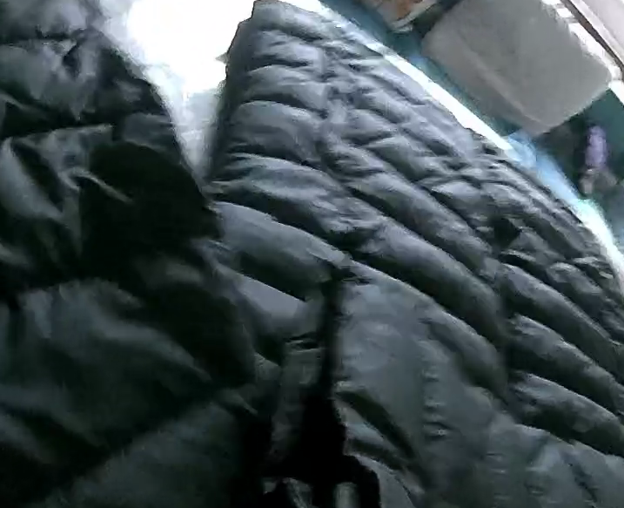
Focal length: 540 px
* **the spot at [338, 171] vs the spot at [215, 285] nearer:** spot at [215, 285]
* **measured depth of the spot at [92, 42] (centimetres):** 17
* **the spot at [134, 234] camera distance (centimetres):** 15
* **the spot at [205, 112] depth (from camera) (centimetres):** 31
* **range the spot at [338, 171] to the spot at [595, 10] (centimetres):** 233
